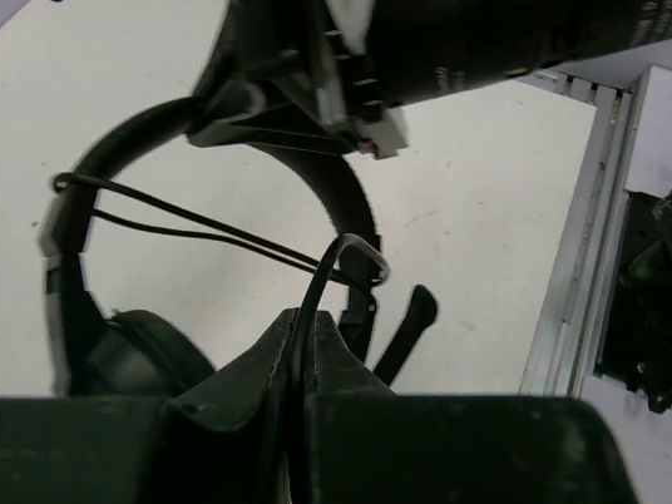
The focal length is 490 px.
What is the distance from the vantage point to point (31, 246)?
466 millimetres

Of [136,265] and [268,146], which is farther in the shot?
[136,265]

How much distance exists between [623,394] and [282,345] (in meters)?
0.42

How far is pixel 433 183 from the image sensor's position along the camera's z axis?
0.51m

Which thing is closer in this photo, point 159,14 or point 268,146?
point 268,146

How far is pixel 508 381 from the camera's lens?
425mm

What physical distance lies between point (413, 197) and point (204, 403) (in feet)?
1.47

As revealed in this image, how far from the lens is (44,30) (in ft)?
1.96

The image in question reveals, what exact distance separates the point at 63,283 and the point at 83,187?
0.117 ft

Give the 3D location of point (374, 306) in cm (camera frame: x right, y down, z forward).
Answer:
(2.1, 3.0, 27.1)

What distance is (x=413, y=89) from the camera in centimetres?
15.6

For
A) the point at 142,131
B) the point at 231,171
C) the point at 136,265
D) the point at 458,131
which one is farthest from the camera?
the point at 458,131

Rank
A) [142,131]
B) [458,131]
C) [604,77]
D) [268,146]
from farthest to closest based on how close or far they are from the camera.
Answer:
1. [604,77]
2. [458,131]
3. [268,146]
4. [142,131]

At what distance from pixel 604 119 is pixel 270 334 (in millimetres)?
585

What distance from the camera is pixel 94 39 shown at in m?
0.59

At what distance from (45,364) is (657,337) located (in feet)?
1.77

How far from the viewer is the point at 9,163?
508mm

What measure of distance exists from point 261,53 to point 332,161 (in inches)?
4.65

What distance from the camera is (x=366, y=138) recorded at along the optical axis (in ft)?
0.63

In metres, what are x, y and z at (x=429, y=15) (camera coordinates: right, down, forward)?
(0.026, -0.066, 0.140)

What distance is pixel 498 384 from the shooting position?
0.42 meters

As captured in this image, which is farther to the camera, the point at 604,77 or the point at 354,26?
the point at 604,77

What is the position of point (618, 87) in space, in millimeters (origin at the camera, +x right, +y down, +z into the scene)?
(345, -201, 610)
